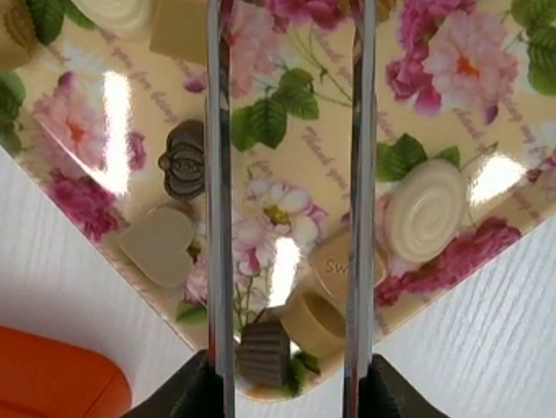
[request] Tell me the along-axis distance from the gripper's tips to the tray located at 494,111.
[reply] Approx. 109 millimetres.
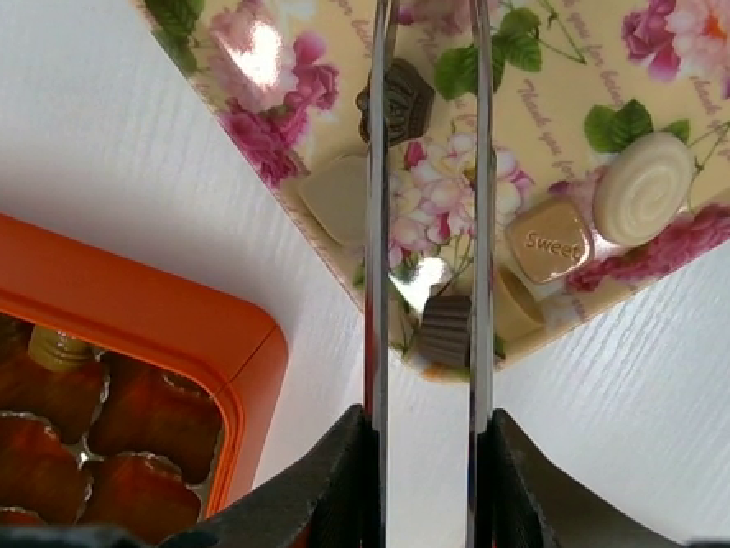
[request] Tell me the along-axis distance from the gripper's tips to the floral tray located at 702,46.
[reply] Approx. 114 millimetres.
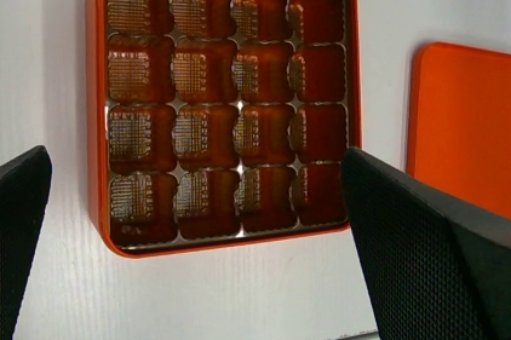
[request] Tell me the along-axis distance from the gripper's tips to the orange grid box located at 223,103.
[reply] Approx. 134 millimetres.
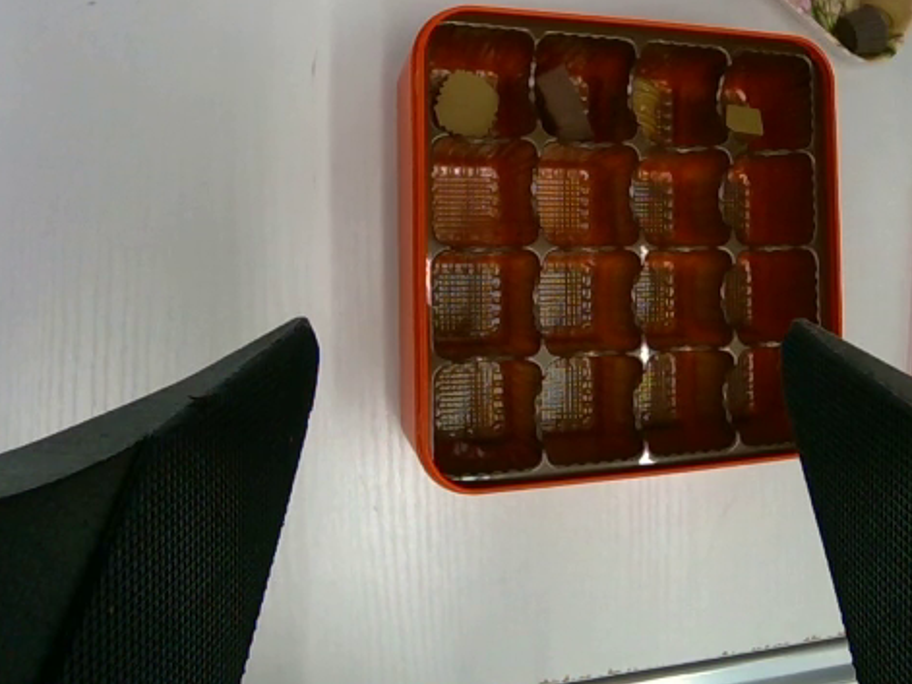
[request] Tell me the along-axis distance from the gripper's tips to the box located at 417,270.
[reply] Approx. 91 millimetres.
